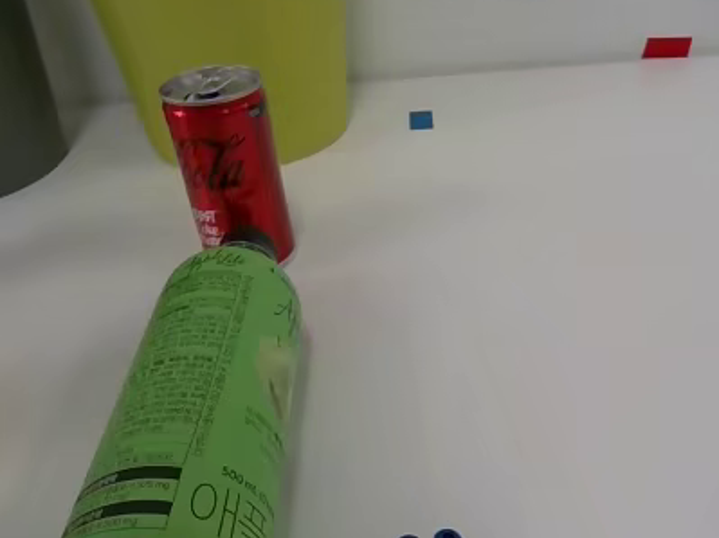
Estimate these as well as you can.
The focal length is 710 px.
### How far does the red can extend at its longest? No need to be exact.
3 inches.

### How wide must the gripper open to fit around the red can? No need to be exact.
2 inches.

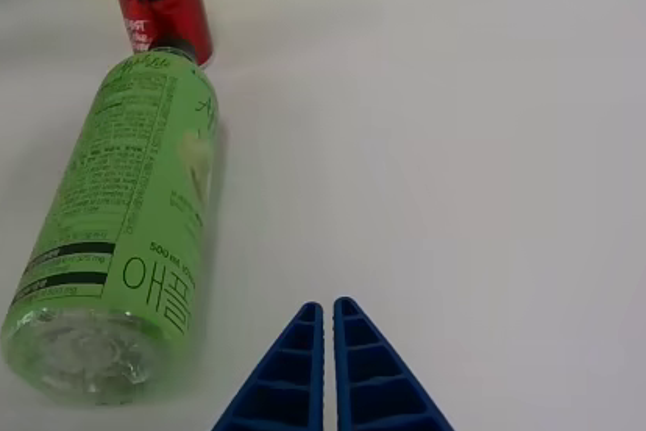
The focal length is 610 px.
### How far does the bottle near column 110, row 289 extend at its longest? No need to be exact.
6 inches.

